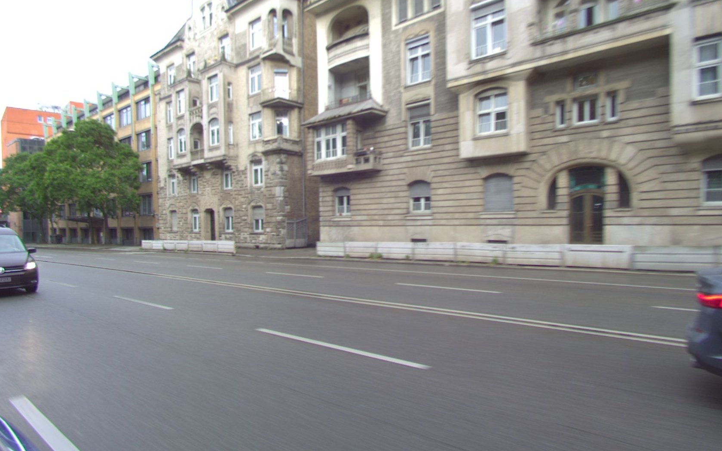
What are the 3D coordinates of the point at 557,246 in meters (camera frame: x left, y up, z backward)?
(-7.01, -0.73, -15.36)

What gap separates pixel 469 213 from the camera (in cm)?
2046

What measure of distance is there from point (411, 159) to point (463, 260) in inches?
274

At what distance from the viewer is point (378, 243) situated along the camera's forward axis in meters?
20.6

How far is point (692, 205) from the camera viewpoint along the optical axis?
49.1ft

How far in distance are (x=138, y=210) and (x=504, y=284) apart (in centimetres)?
4892

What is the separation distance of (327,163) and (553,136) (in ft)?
40.7

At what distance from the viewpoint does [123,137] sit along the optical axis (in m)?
59.6

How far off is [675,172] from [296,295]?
14104mm

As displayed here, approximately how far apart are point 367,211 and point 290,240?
798cm

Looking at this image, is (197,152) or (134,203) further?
(134,203)

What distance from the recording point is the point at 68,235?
76.3m

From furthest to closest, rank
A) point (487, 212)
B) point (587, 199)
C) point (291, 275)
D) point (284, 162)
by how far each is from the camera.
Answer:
1. point (284, 162)
2. point (487, 212)
3. point (587, 199)
4. point (291, 275)

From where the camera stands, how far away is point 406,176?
22.8 metres

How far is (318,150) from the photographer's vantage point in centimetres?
2668

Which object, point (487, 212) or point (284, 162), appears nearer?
point (487, 212)

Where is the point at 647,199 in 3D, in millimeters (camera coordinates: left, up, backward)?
(-10495, 946, -15780)

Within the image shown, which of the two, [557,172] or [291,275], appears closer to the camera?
[291,275]

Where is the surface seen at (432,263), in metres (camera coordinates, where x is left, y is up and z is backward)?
(-3.07, -1.58, -18.52)

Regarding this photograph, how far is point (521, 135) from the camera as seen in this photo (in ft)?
59.2

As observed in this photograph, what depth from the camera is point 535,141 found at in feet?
60.1

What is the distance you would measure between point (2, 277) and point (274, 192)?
19643 millimetres

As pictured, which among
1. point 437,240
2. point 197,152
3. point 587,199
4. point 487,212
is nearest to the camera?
point 587,199
